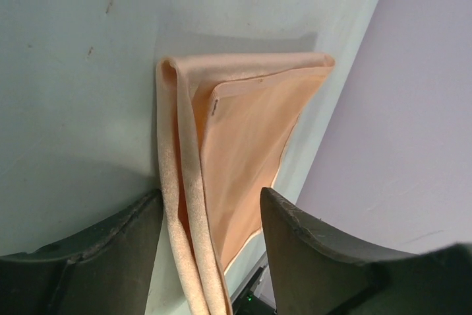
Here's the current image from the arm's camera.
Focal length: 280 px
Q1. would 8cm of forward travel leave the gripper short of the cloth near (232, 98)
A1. No.

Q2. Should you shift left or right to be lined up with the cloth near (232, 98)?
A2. Right.

